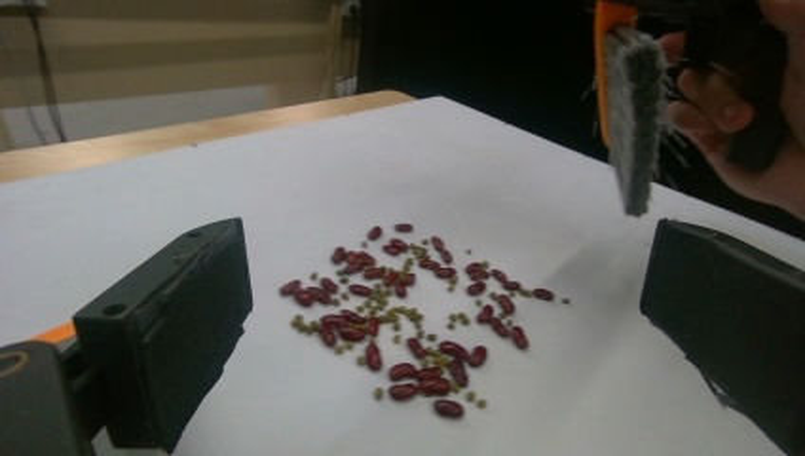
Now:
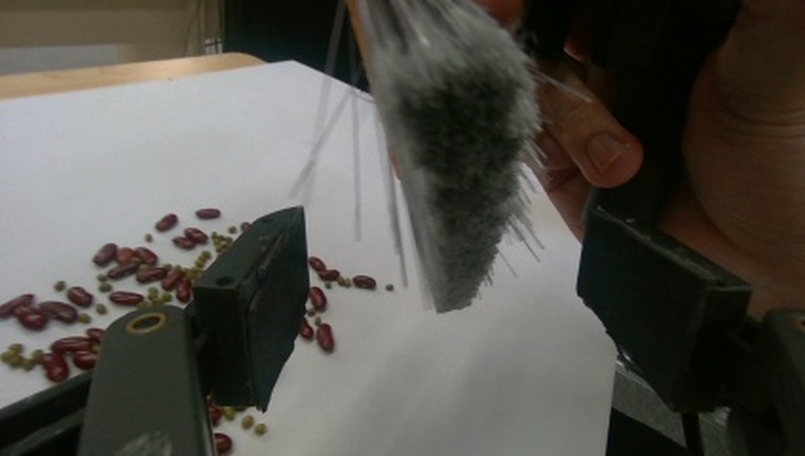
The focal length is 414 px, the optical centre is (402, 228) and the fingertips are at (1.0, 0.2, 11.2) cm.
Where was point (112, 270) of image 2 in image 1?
[346, 268]
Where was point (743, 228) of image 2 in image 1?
out of view
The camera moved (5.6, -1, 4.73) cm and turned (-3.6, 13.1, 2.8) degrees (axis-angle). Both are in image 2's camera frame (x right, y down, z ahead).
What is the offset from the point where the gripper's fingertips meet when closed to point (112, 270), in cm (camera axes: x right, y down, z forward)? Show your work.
Same point in image 1: (346, 268)
Lens distortion: small
Corrected for the turn = (346, 268) rotated by (3.6, -13.1, -2.8) degrees = (247, 249)
Shift in x = 247 - 112 = 135 px
Pixels from centre = 247 - 402 = -155 px
Depth = (focal length * move right - pixels from centre * move ahead) / shift = (414 * 5.6 - (-155) * 4.73) / 135 = (2318.4 - (-733.15)) / 135 = 3051.55 / 135 = 22.6 cm
Right of the camera ~ -16.0 cm
Down from the camera ~ 2.3 cm
From the fingertips = (right, down, depth) - fingertips = (-16.0, 2.3, 22.6) - (1.0, 0.2, 11.2) = (-17.0, 2.1, 11.4) cm
Between the fingers? no
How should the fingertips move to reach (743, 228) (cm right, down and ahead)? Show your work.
Same point in image 1: out of view, so can't triangulate
Estimated depth ~ 12.2 cm
Right of the camera ~ 10.2 cm
Down from the camera ~ 0.0 cm
From the fingertips = (right, down, depth) - fingertips = (10.2, 0.0, 12.2) - (1.0, 0.2, 11.2) = (9.2, -0.2, 1.0) cm
Between the fingers? no
